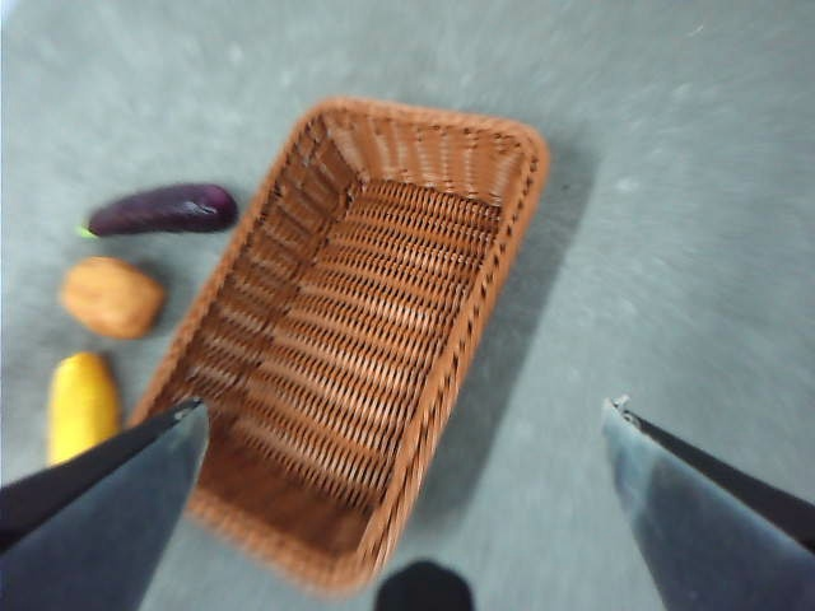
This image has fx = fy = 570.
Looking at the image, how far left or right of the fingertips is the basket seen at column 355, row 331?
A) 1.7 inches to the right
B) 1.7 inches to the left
B)
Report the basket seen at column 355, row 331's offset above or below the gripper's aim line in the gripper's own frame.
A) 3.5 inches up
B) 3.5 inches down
B)
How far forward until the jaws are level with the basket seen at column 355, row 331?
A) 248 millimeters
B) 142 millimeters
A)
